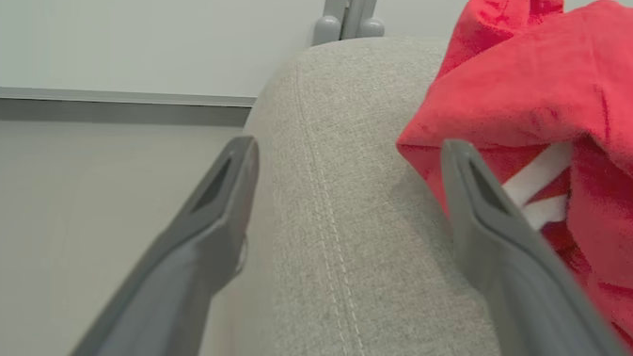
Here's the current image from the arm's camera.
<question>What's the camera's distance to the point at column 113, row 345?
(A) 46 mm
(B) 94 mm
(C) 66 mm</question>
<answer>(C) 66 mm</answer>
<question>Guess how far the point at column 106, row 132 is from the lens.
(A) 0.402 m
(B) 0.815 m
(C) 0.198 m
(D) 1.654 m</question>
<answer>(B) 0.815 m</answer>
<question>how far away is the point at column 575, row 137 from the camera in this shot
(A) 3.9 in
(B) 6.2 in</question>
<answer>(B) 6.2 in</answer>
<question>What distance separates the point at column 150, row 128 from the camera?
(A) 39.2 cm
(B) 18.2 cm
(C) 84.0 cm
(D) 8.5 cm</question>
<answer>(C) 84.0 cm</answer>
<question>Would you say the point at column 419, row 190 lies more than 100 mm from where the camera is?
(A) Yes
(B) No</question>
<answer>(A) Yes</answer>
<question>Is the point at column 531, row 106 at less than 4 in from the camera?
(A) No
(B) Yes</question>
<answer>(A) No</answer>
